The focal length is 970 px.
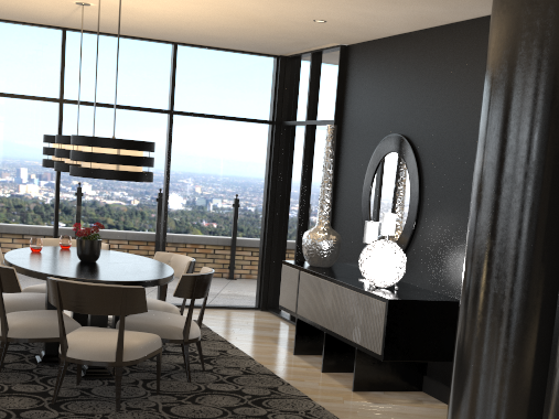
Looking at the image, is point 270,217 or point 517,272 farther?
point 270,217

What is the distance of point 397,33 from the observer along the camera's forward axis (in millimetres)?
8140

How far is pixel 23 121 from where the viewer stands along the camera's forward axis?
390 inches

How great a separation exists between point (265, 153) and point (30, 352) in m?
4.00

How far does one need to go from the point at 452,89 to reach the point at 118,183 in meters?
4.23

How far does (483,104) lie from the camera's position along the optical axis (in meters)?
5.46

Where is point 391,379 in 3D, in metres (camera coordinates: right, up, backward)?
(0.84, -1.27, -7.16)

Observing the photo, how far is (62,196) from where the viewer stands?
33.0 feet

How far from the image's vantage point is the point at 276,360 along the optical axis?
8036mm

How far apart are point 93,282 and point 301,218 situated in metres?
3.87

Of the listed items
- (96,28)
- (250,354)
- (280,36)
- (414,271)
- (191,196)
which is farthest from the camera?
(191,196)

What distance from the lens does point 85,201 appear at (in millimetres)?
10122

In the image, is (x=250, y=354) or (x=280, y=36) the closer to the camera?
(x=250, y=354)

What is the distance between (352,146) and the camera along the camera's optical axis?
8.91m

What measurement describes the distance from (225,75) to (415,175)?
137 inches

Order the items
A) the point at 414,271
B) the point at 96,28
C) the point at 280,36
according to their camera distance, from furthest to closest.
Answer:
the point at 96,28 → the point at 280,36 → the point at 414,271

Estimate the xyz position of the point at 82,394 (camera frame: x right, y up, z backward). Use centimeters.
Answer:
(-129, -121, -634)

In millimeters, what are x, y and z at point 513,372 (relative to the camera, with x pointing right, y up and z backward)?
(1297, -896, -5282)

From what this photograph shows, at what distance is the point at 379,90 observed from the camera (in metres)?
8.42

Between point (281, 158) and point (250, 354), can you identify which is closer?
point (250, 354)

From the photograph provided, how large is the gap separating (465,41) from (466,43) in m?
0.02

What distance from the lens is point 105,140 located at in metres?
6.25

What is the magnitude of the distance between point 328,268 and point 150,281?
2.17 m
